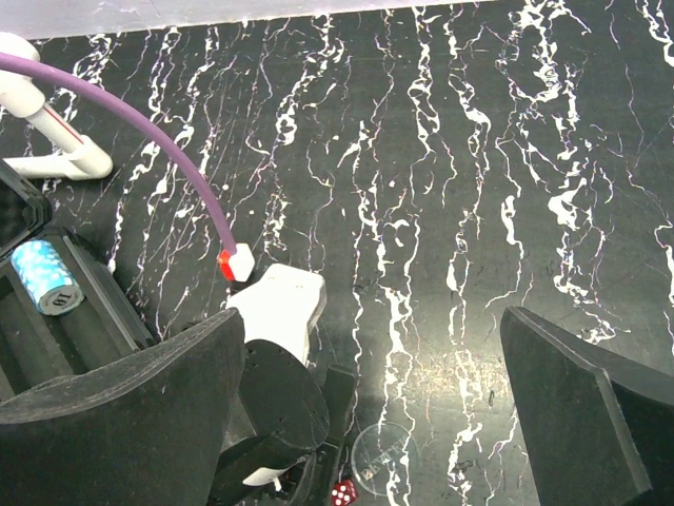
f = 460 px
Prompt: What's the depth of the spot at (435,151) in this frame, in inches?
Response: 19

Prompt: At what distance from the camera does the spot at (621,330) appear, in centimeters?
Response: 38

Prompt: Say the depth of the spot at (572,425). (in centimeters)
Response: 9

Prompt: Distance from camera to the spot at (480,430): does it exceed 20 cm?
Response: yes

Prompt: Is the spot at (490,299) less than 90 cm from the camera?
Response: yes

